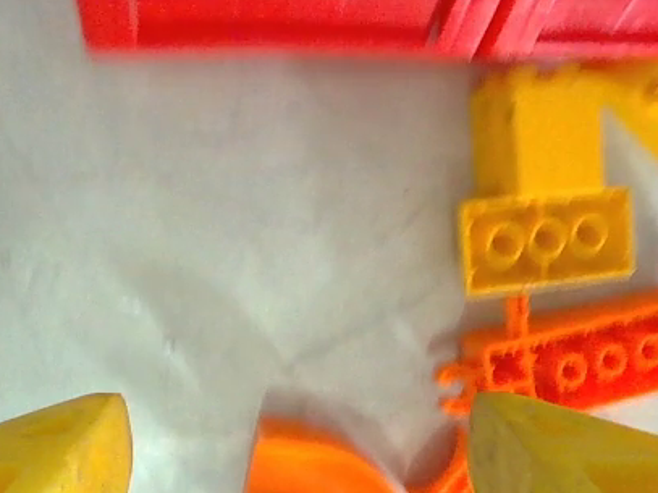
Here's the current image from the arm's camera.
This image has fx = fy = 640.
[request] left or right: which way does the yellow brick at (x=519, y=241) go to reach the curved orange lego at (x=311, y=488)?
a. left
b. right
[reply] a. left
[request] Does the yellow brick at (x=519, y=241) measure under 8 centimetres across?
a. Yes
b. No
[reply] a. Yes
[request] To get the yellow brick at (x=519, y=241) to the curved orange lego at (x=311, y=488), which way does it have to go in the frame: down or up?
a. up
b. down
[reply] b. down
